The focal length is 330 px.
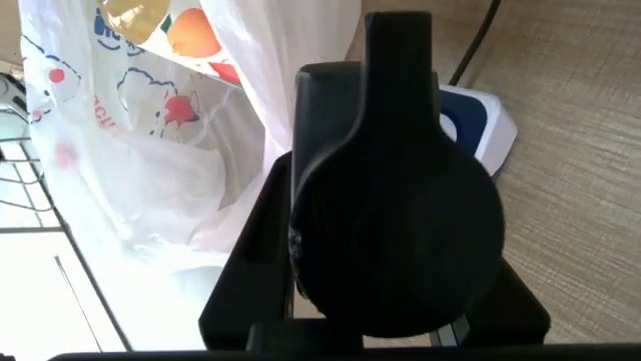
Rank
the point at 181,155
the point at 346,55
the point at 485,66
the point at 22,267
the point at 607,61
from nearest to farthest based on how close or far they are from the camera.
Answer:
the point at 607,61 < the point at 485,66 < the point at 346,55 < the point at 181,155 < the point at 22,267

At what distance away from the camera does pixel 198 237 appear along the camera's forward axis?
297 millimetres

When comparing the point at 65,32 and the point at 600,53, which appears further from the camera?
the point at 65,32

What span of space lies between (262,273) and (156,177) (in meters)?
0.308

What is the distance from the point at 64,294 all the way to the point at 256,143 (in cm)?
290.0

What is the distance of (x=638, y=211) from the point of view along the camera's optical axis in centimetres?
17.2

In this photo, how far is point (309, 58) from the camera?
0.801 ft

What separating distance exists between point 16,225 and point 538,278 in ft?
10.911

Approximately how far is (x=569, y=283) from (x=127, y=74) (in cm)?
41.3

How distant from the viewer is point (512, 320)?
0.072 metres

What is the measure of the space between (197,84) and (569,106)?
14.31 inches

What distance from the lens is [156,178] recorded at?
0.342 meters

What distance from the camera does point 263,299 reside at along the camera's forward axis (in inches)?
2.86

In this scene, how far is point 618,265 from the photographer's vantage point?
0.174 metres

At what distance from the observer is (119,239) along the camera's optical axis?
0.998ft

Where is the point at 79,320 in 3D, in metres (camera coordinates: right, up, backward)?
(-1.717, -0.996, -2.314)

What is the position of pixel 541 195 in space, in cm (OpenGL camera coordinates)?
(13.4, -0.9, -19.7)

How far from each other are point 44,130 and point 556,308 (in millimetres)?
400

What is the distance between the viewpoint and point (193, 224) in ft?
1.030

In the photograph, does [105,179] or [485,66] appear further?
[105,179]

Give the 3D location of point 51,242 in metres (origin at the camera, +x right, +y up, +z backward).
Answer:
(-2.057, -0.469, -2.482)

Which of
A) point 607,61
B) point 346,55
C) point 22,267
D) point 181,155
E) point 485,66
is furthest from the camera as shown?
point 22,267

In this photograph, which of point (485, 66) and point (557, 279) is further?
point (485, 66)
